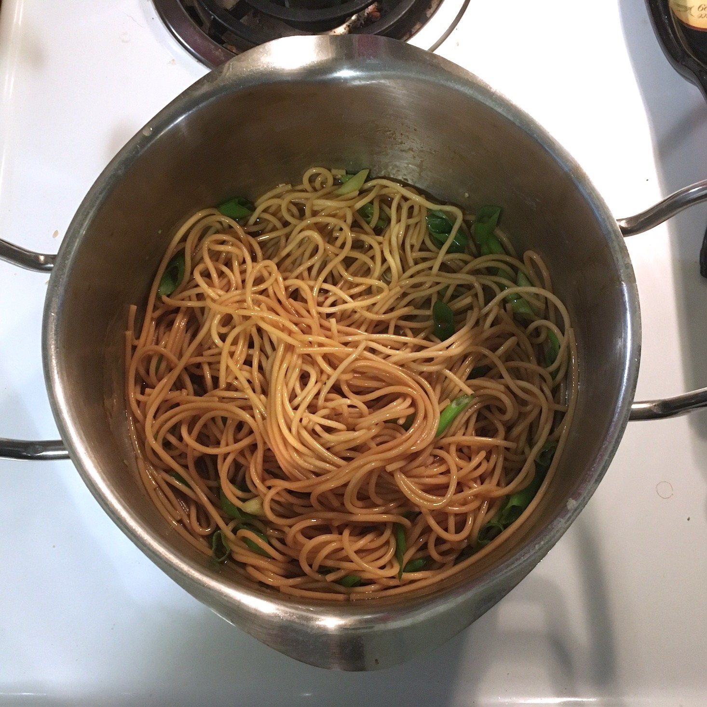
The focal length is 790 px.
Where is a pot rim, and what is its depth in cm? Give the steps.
Pixel: (330, 68)
Edge pixels: (313, 39), (338, 629)
Span in pixels = sqrt((338 - 313)^2 + (629 - 39)^2) = 591 px
True span ≈ 22.5 cm
Depth = focal length * true span / span in pixels = 790 * 22.5 / 591 = 30.1 cm
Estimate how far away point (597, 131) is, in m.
0.396
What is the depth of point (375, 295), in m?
0.391
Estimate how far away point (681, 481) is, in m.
0.359
